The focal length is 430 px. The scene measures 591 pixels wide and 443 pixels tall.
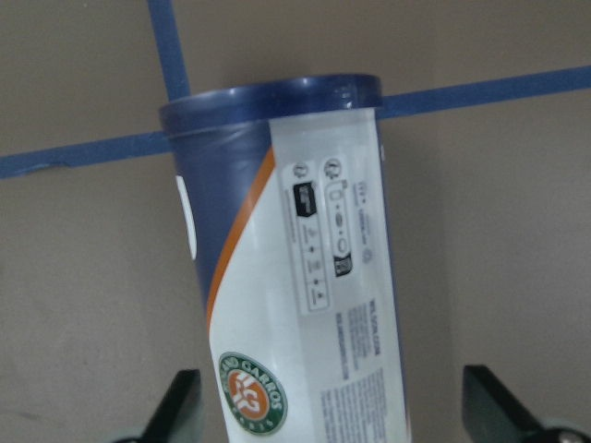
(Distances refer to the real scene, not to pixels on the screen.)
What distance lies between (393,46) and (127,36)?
0.12 metres

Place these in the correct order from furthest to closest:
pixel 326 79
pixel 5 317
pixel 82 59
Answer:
pixel 5 317 > pixel 82 59 > pixel 326 79

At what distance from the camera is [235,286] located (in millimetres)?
136

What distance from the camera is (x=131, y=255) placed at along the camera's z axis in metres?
0.20

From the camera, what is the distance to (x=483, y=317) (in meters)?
0.21

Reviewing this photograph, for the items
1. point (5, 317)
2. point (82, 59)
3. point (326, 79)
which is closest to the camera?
point (326, 79)

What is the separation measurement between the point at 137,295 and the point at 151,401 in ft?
0.18

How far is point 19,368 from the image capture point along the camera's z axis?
8.30 inches

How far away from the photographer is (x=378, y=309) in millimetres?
142

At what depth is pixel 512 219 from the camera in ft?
0.67

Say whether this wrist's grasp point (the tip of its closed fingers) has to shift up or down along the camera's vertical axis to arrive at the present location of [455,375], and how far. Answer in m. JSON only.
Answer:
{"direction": "down", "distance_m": 0.020}

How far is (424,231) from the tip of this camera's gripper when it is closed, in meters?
0.09

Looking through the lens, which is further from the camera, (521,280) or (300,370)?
(521,280)

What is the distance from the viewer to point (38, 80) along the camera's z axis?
18.5cm

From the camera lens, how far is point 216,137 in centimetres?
12.5

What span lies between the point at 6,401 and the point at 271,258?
18.0 cm

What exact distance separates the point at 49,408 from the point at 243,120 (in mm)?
190

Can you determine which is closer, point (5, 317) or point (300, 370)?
point (300, 370)

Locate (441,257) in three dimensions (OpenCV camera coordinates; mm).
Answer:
(70, 16, 207)

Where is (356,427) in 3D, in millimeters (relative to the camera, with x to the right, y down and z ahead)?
(20, 69, 143)

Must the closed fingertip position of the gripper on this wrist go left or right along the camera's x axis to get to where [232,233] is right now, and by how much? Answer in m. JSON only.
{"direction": "left", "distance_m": 0.032}

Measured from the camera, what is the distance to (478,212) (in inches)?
8.02

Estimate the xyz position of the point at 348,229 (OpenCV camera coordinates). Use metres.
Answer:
(0.016, 0.002, 0.131)

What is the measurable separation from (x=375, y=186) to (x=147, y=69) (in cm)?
11.7

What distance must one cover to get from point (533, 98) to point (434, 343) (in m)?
0.12

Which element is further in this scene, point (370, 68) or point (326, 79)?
point (370, 68)

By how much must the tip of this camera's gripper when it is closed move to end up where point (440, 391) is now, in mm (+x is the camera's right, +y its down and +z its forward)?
(62, 29, 61)
